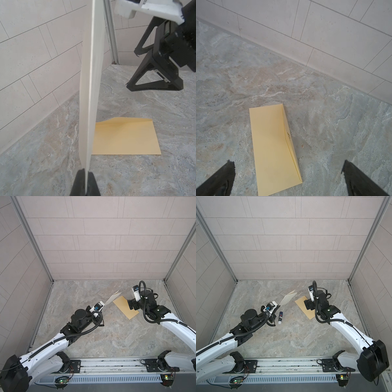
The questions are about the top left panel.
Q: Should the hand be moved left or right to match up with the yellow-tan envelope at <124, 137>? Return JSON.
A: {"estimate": "right"}
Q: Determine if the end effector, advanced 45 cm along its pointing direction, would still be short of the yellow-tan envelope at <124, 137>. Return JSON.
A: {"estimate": false}
